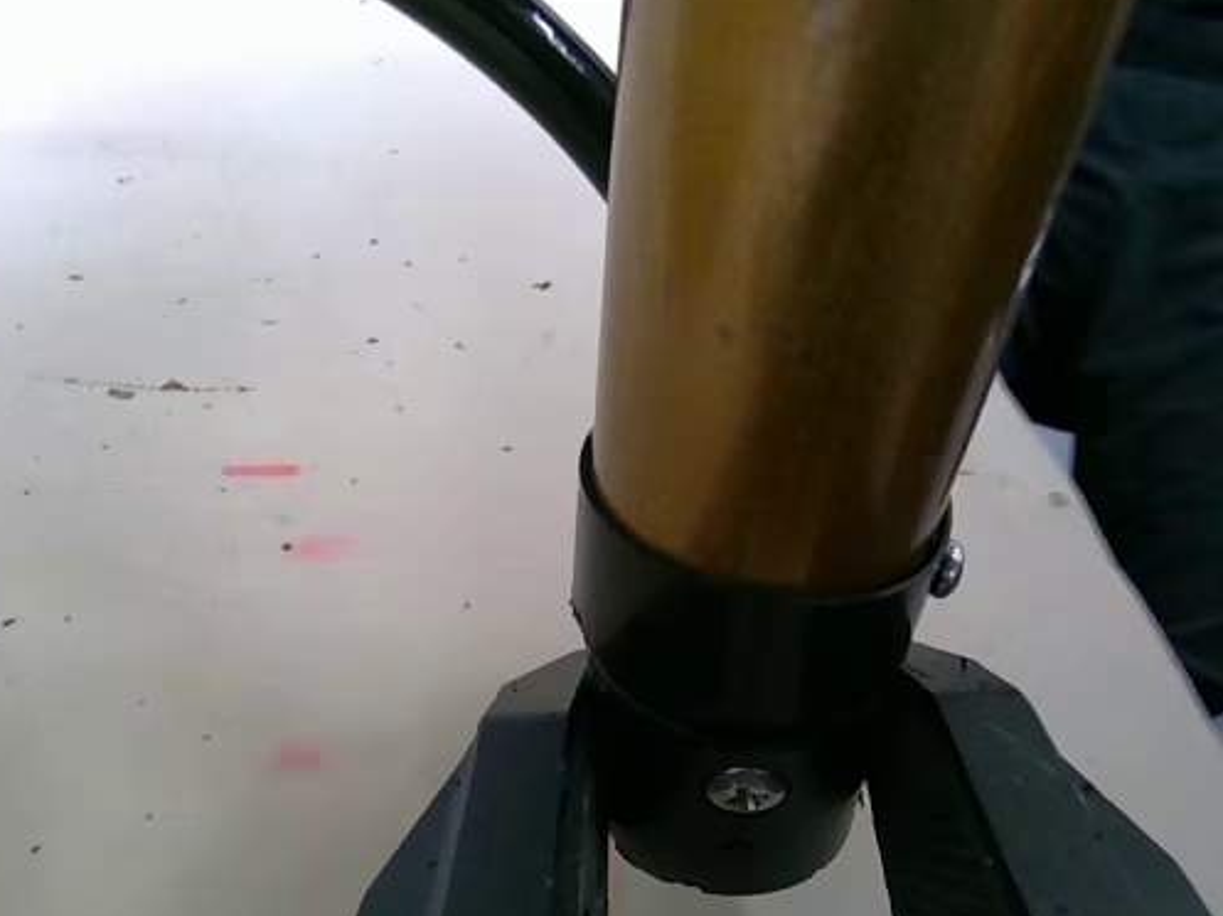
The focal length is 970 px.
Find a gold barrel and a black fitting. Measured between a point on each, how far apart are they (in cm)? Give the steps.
Gold barrel: pixel (899, 173), depth ≈ 5.4 cm
Black fitting: pixel (719, 678), depth ≈ 7.5 cm
Offset across the image ≈ 3.2 cm
Depth offset = 7.5 − 5.4 = 2.1 cm
Total distance = √(offset across the image² + depth offset²) = √(3.2² + 2.1²) = 3.8 cm
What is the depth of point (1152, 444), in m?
0.586
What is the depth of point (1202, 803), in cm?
13.1
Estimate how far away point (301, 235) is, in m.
0.200
